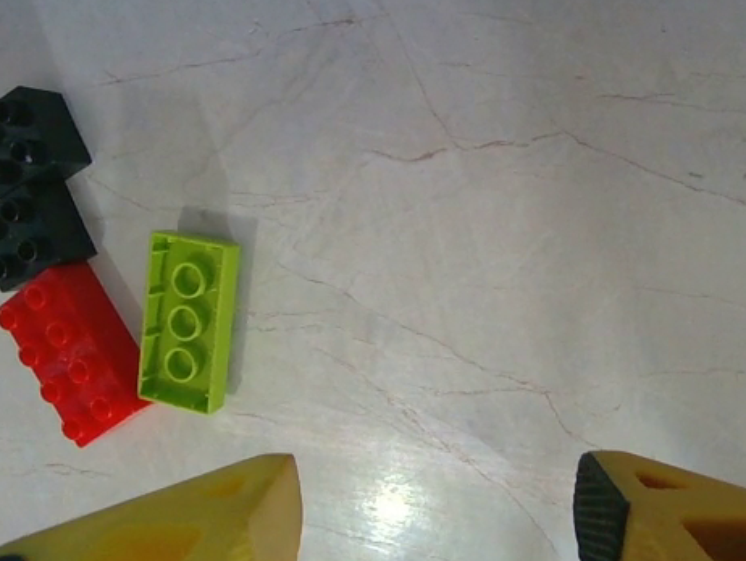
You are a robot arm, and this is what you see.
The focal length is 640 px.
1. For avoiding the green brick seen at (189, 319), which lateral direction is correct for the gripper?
right
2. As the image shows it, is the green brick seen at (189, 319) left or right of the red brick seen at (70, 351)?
right
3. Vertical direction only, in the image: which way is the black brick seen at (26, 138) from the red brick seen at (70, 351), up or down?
up
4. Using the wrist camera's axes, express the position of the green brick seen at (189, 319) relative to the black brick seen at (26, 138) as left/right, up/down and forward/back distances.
right: 0.060 m, down: 0.067 m and forward: 0.003 m
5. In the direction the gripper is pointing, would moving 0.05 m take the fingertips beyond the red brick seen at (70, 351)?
no
